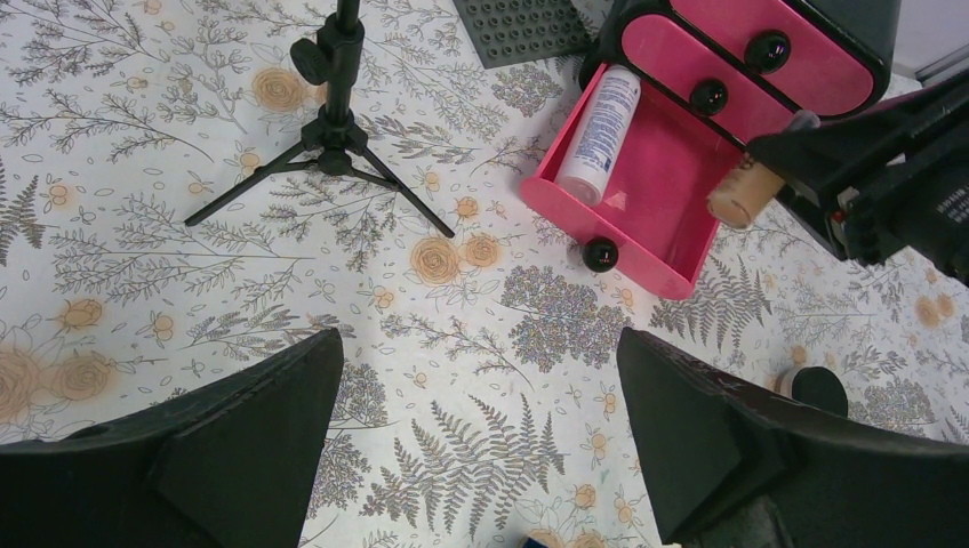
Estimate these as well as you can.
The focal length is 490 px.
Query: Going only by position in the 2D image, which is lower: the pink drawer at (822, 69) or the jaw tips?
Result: The jaw tips
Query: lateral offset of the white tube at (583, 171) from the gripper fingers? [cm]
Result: 8.1 cm right
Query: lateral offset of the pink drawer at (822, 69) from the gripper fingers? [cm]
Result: 25.4 cm right
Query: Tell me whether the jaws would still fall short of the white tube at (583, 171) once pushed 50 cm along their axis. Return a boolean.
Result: False
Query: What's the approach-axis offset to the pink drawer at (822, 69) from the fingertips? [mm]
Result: 275 mm
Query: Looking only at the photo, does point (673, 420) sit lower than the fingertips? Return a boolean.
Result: True
